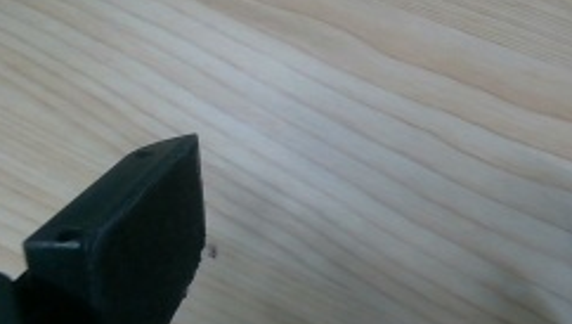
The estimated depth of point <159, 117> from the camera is 14.9 cm.
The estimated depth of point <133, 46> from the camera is 16.4 cm.
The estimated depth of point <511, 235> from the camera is 11.9 cm.
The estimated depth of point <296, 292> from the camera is 11.9 cm.
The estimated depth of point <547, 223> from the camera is 11.9 cm.
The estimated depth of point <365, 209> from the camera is 12.7 cm.
